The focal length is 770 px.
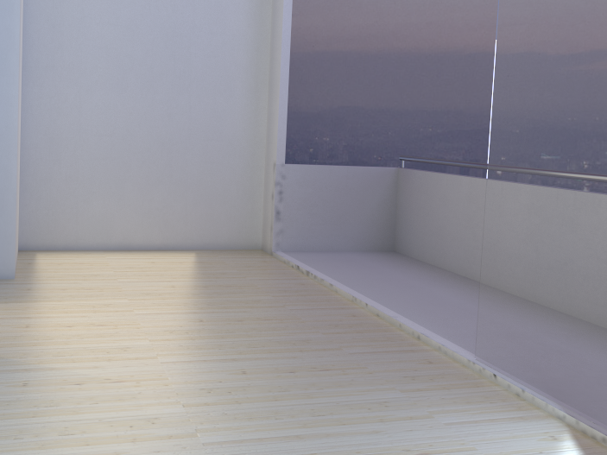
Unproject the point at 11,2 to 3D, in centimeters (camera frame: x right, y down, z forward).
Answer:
(-186, -143, 477)

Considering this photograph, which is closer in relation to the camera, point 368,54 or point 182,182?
point 182,182

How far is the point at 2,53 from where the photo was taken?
189 inches

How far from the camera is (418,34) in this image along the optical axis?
30.2ft

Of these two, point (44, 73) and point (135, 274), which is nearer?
point (135, 274)

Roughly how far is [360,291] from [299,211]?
64.8 inches

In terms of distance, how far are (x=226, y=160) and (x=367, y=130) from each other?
11.4 ft

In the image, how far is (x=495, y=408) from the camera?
3052 millimetres

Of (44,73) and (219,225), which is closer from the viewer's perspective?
(44,73)

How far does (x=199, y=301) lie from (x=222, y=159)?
2.19 m

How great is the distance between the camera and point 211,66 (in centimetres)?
641

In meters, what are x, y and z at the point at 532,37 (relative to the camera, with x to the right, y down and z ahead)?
(0.95, -0.79, 3.16)

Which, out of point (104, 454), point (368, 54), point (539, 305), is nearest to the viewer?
point (104, 454)

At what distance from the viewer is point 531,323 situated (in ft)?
10.5

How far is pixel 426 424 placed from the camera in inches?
112

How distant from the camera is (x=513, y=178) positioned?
10.8ft

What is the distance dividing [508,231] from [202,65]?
3774 mm

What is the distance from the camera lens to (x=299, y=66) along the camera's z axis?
10079mm

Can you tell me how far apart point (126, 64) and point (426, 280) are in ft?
9.71

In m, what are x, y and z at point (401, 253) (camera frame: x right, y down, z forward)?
(0.85, 0.22, 6.71)

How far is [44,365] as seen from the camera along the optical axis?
10.7 feet

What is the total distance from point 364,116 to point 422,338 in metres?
6.00

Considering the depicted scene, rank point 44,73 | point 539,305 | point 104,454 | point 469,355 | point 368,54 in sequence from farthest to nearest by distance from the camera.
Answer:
point 368,54, point 44,73, point 469,355, point 539,305, point 104,454
